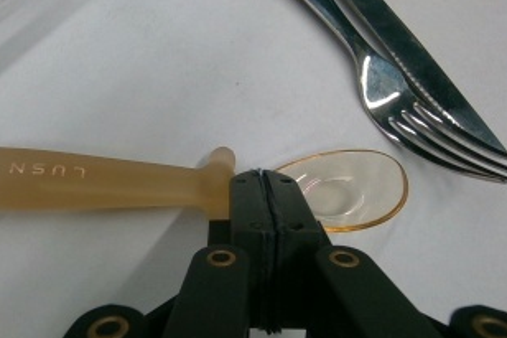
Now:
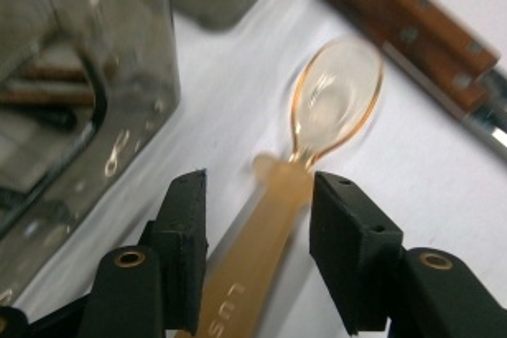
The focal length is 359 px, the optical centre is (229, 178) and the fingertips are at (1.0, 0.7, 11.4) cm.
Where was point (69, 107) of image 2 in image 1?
out of view
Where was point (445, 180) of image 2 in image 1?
[265, 39]
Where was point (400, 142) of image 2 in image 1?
[233, 6]
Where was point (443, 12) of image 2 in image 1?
out of view
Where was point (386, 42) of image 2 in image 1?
out of view
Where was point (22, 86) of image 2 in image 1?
out of view
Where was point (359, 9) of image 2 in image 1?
out of view
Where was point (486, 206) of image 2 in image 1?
[296, 63]
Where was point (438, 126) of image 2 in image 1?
out of view
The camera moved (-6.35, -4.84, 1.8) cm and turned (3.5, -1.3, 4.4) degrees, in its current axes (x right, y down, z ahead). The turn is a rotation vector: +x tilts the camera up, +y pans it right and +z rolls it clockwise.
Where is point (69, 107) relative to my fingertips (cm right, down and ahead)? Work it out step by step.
In image 1: out of view, so can't triangulate
Estimated depth ≈ 12.1 cm
Right of the camera = (x - centre x) · depth / focal length = (69 - 229) · 12.1 / 359 = -5.4 cm
Down from the camera = (y - centre y) · depth / focal length = (107 - 178) · 12.1 / 359 = -2.4 cm
From the fingertips = (right, down, depth) - fingertips = (-5.4, -2.4, 12.1) - (1.0, 0.7, 11.4) = (-6.4, -3.1, 0.7) cm
Between the fingers? no
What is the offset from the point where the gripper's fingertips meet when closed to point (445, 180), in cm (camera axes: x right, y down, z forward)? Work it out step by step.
In image 1: (265, 39)
Lens distortion: small
Without the rotation = (265, 39) rotated by (-3.5, 1.3, -4.4) degrees = (263, 61)
Shift in x = 263 - 445 = -182 px
Pixels from centre = 263 - 229 = 34 px
Depth = (focal length · move right - pixels from centre · move ahead) / shift = (359 · (-6.35) - 34 · 1.8) / (-182) = (-2279.65 - 61.2) / (-182) = -2340.85 / (-182) = 12.9 cm
Right of the camera = (x - centre x) · depth / focal length = (445 - 229) · 12.9 / 359 = 7.8 cm
Down from the camera = (y - centre y) · depth / focal length = (180 - 178) · 12.9 / 359 = 0.1 cm
From the fingertips = (right, down, depth) - fingertips = (7.8, 0.1, 12.9) - (1.0, 0.7, 11.4) = (6.8, -0.6, 1.5) cm
Between the fingers? no
